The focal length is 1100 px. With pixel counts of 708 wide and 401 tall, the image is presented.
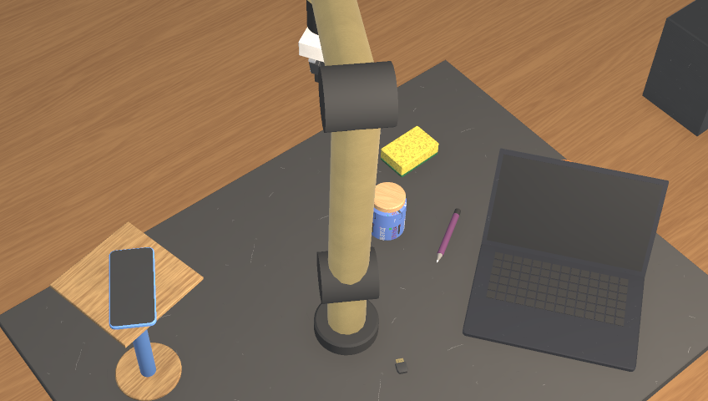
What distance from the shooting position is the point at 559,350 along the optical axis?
80.69 inches

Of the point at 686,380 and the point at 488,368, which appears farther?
the point at 686,380

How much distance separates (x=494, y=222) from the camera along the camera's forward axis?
85.99 inches

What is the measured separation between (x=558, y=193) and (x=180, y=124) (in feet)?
5.50

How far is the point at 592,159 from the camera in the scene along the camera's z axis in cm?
344.9

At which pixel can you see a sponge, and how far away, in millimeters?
(409, 151), 2325 millimeters

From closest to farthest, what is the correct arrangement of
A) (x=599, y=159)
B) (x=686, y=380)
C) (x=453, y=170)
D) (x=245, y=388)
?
1. (x=245, y=388)
2. (x=453, y=170)
3. (x=686, y=380)
4. (x=599, y=159)

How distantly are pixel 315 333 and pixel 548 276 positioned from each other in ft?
1.55

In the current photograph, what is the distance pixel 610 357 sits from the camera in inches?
80.42

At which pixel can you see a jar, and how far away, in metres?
(388, 211), 2.145 metres

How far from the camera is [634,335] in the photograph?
6.804ft

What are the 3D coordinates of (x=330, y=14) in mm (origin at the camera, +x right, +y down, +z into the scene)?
(-36, -279, 1659)

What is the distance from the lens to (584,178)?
2.12m

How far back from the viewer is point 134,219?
3.26 metres

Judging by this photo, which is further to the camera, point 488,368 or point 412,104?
point 412,104

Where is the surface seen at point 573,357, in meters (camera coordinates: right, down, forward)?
(0.408, 0.292, 2.045)

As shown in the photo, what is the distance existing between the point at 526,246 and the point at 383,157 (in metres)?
0.37

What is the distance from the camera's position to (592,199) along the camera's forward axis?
2.13 m

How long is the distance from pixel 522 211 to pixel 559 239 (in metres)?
0.09
